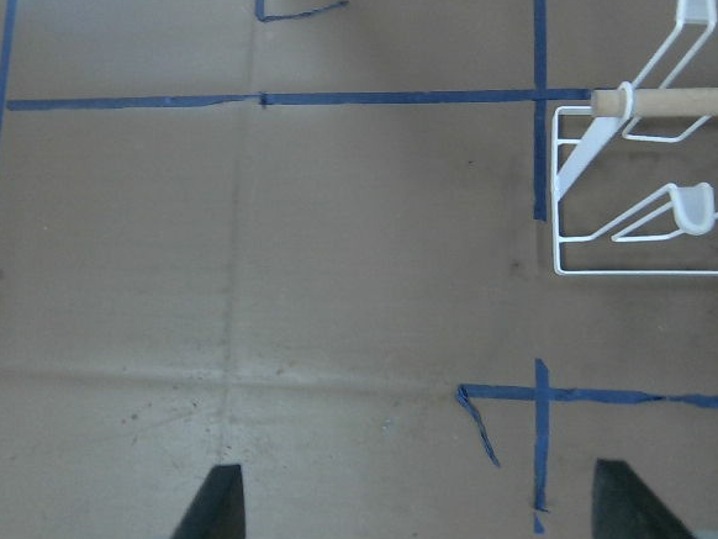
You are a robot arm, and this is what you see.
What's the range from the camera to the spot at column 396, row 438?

17.7 in.

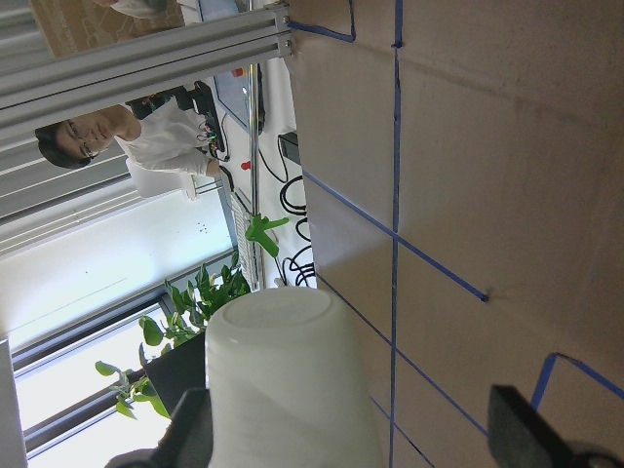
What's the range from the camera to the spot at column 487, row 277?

19.9 in.

